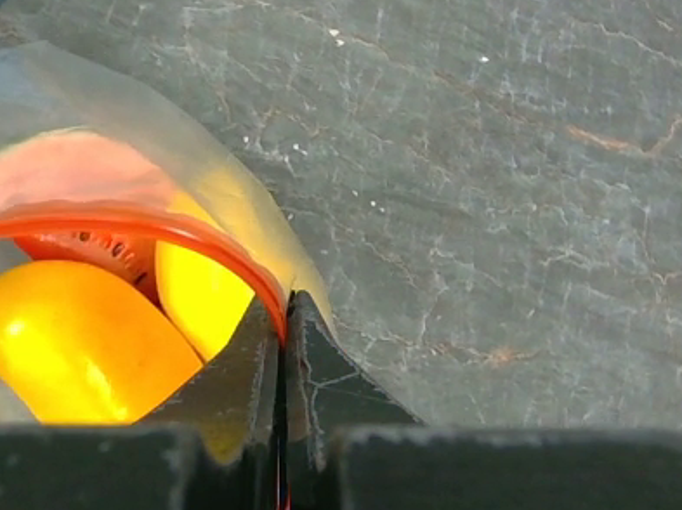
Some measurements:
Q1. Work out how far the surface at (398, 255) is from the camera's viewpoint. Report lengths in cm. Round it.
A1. about 43 centimeters

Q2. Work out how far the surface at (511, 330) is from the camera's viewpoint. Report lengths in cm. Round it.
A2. about 46 centimeters

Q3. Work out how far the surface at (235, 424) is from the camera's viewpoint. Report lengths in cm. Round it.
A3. about 8 centimeters

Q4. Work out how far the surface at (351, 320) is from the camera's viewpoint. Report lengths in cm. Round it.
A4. about 42 centimeters

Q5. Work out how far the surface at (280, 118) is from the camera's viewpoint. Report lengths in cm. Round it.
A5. about 41 centimeters

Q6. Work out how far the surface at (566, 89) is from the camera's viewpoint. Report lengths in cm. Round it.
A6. about 49 centimeters

